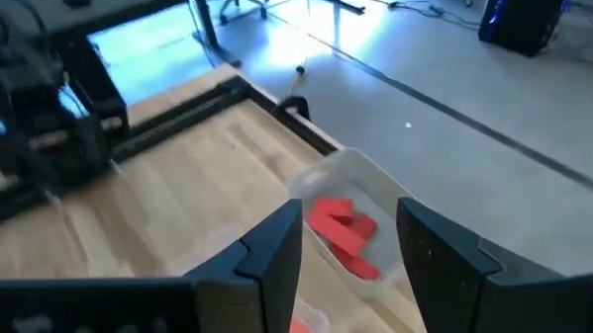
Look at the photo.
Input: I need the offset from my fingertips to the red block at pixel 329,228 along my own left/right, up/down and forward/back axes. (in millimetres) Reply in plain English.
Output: Estimate: 1 mm left, 207 mm down and 305 mm forward.
